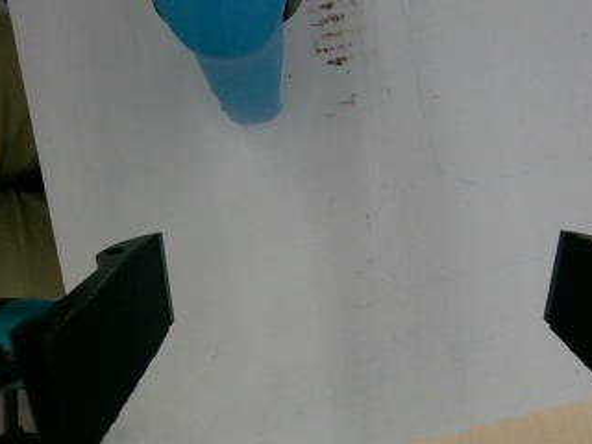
how much deeper in the frame is the bottle at (239, 56) than the spot at pixel (93, 402)
=> The depth offset of the bottle at (239, 56) relative to the spot at pixel (93, 402) is 0.085 meters.
how much deeper in the frame is the spot at pixel (544, 171) than the spot at pixel (141, 313)
=> The depth offset of the spot at pixel (544, 171) relative to the spot at pixel (141, 313) is 0.233 meters.
Tell me the distance between the spot at pixel (93, 402) and the bottle at (239, 56).
=> The distance from the spot at pixel (93, 402) to the bottle at (239, 56) is 0.128 meters.
Range to the spot at pixel (468, 130)?
=> The range from the camera to the spot at pixel (468, 130) is 0.320 meters.
